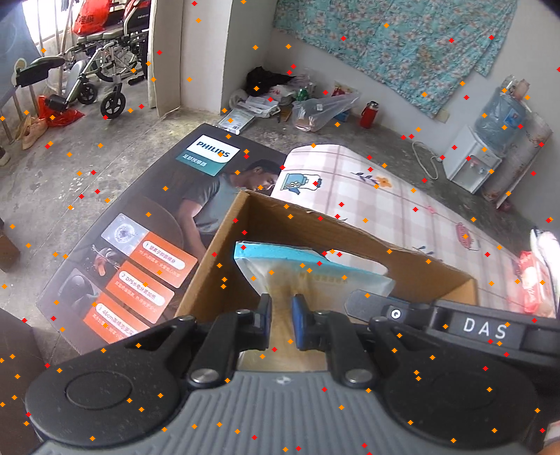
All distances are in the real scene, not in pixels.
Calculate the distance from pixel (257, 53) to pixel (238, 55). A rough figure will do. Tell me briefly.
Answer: Roughly 25 centimeters in a straight line.
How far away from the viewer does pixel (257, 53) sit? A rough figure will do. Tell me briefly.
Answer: It's about 132 centimeters away.
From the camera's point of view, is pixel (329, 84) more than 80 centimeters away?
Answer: yes
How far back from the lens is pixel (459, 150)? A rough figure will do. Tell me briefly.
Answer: Close to 138 centimeters.
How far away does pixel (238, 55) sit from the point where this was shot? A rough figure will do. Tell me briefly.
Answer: About 115 centimeters.
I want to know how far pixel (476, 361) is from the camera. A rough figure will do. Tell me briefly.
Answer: 5 centimeters, roughly.
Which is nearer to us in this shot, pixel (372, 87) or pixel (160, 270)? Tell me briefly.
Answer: Pixel (160, 270).
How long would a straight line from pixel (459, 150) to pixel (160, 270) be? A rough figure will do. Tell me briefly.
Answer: Approximately 180 centimeters.
